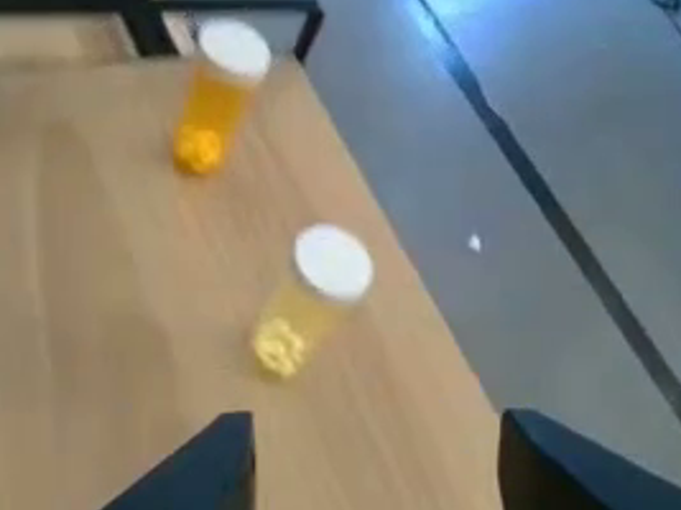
7 centimeters of clearance, enough for the white cap @ (332, 258)? Return a boolean.
True
How far is the yellow bottle @ (235, 57) from where the picture was taken? Tell me briefly.
Somewhere near 29.8 centimeters.
Distance of the white cap @ (332, 258) from the lens? Answer in a sentence.
Its depth is about 25.9 centimeters.
